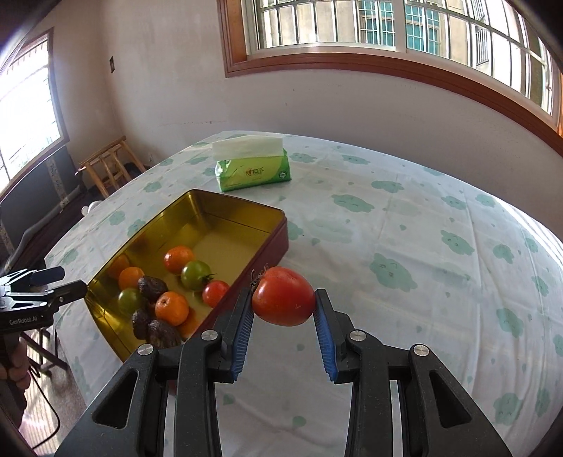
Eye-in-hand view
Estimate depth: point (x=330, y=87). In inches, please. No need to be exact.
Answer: 25 in
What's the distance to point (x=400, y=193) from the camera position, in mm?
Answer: 359 mm
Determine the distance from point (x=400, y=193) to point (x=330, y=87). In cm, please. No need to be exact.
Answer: 54 cm
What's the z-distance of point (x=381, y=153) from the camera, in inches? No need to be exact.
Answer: 19 in
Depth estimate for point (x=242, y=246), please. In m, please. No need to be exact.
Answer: 0.29 m
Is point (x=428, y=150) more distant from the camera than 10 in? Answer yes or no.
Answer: yes
